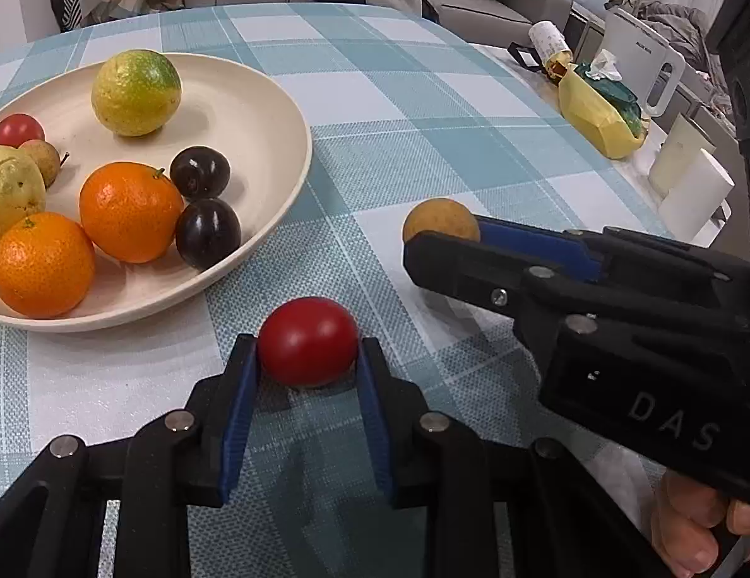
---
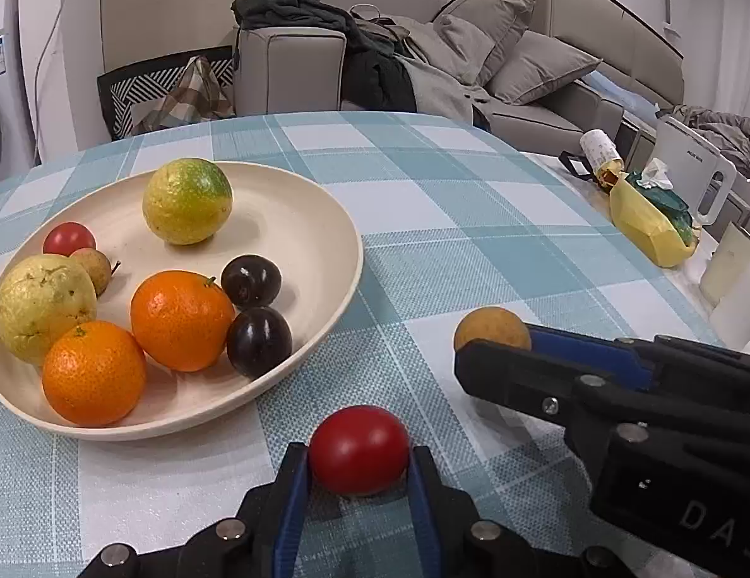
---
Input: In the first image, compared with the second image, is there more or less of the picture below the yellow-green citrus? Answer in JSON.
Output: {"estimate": "more"}
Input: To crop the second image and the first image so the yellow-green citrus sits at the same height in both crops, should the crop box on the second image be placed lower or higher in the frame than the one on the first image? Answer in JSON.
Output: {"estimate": "lower"}
